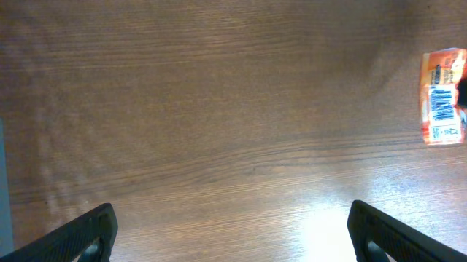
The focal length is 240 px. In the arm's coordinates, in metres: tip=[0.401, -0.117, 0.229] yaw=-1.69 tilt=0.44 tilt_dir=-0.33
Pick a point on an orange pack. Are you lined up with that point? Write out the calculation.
Orange pack: at (443, 70)
Going straight down, the gripper lands at: (217, 151)
Error right in the picture ≈ 0.192 m
Error up in the picture ≈ 0.086 m
Picture right, in the arm's axes = (cos(yaw), sin(yaw)) = (cos(-1.69), sin(-1.69)) = (-0.119, -0.993)
Picture up, in the arm's axes = (-sin(yaw), cos(yaw)) = (0.993, -0.119)
Move = error right · picture right + error up · picture up = 0.192 · (-0.119, -0.993) + 0.086 · (0.993, -0.119) = (0.063, -0.201) m
New position = tip + move = (0.401, -0.117) + (0.063, -0.201) = (0.464, -0.318) m
Length of the move = √(0.063² + (-0.201)²) = 0.211 m
Lined up (within 0.02 m)? 0.211 ≥ 0.02, so no
